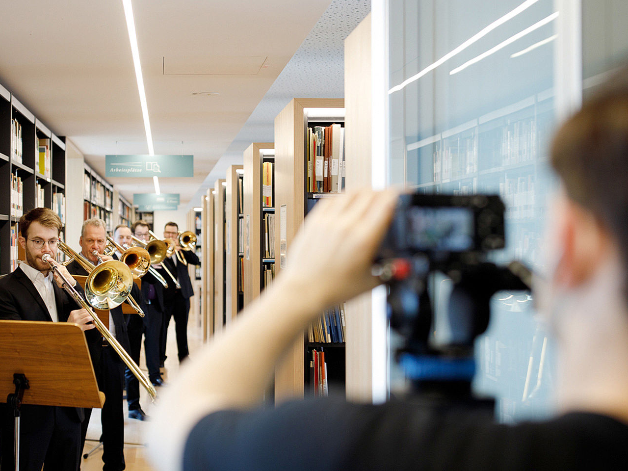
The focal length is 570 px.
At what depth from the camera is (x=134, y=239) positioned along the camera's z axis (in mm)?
5616

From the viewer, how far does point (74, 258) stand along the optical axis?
3465mm

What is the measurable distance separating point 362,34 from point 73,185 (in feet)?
21.2

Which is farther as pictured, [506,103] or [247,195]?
[247,195]

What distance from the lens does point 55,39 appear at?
3103 mm

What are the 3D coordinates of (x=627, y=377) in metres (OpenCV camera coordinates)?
(0.21, 0.10, 0.41)

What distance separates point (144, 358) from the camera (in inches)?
274

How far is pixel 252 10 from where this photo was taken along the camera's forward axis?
9.36 feet

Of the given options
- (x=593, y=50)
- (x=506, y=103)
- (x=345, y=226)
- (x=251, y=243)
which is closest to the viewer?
(x=345, y=226)

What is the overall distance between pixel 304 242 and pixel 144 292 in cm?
535

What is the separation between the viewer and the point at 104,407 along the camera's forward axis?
336cm

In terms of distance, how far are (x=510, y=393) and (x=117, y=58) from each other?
10.3 feet

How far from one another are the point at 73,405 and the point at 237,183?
12.8 feet

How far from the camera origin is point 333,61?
5156mm

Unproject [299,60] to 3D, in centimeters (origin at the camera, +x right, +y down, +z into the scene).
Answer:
(-14, -156, 508)

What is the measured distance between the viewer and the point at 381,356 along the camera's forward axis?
1.75 m

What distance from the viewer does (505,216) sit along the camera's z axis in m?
0.54

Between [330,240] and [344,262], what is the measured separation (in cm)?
2

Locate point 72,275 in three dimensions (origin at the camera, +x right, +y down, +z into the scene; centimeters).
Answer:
(-143, 24, 326)

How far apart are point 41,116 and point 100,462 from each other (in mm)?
3101

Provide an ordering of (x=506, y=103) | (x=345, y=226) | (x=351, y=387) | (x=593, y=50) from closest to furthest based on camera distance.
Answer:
(x=345, y=226), (x=593, y=50), (x=506, y=103), (x=351, y=387)

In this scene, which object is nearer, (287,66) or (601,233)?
(601,233)

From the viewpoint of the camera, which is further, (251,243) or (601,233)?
(251,243)
